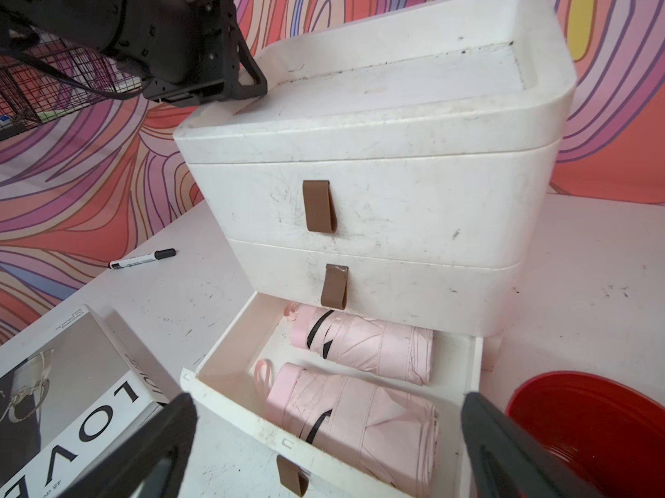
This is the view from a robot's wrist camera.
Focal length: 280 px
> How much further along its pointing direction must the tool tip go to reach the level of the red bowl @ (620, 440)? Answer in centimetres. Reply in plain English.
About 5 centimetres, forward only.
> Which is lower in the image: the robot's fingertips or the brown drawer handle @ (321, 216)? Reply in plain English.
The robot's fingertips are lower in the image.
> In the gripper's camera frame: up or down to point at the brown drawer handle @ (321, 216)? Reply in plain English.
The answer is up.
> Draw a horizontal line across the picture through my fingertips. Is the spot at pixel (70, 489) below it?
Yes.
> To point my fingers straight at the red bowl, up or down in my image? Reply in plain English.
Down, as the camera sees it.
